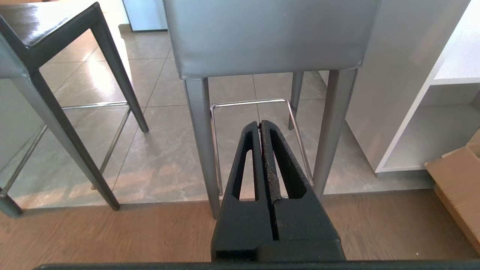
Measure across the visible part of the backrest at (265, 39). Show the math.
Real size ≈ 37.1 cm
Endpoints: (171, 39), (368, 39)
Size in pixels = 368 − 171 = 197 px
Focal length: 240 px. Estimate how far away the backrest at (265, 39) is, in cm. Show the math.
Depth = focal length × real size ÷ size in pixels = 240 × 37.1 ÷ 197 = 45.2 cm
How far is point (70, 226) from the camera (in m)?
0.826
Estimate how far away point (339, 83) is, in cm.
52.6
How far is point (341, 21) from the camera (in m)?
0.428
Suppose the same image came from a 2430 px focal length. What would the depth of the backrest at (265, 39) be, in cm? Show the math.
Depth = focal length × real size ÷ size in pixels = 2430 × 37.1 ÷ 197 = 457.6 cm
